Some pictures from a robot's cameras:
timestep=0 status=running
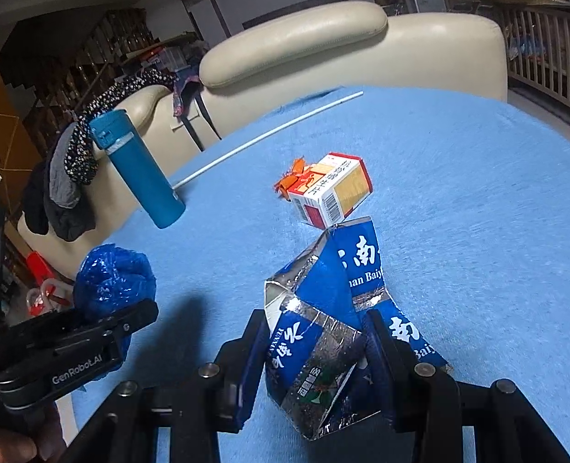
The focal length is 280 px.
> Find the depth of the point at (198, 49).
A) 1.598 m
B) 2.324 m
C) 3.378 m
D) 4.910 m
C
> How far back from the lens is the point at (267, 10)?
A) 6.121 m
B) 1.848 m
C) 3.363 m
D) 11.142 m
C
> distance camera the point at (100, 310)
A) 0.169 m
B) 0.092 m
A
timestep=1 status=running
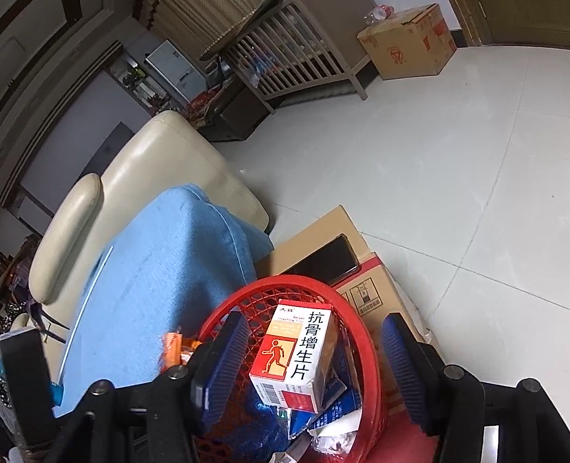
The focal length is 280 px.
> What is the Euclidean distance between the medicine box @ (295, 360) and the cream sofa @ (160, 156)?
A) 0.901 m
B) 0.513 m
A
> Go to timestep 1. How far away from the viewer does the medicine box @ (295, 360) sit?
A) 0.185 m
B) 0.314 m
A
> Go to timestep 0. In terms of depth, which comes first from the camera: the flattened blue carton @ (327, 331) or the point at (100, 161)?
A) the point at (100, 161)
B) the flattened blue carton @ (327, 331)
B
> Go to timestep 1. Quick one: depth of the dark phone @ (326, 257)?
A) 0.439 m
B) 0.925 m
A
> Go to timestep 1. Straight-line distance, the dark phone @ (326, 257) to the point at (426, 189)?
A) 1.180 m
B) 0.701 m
B
